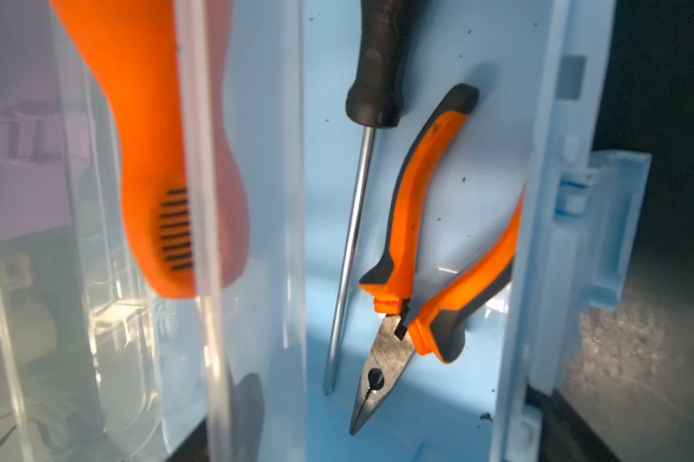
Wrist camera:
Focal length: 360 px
Tell me how much farther the gripper must advance to line up with the black screwdriver at pixel column 382, row 11. Measure in inches.
Answer: About 3.5 in
To center the black screwdriver at pixel column 382, row 11 on the gripper's axis, what sideways and vertical motion is required in inches?
Answer: Right 0.1 in and up 3.3 in
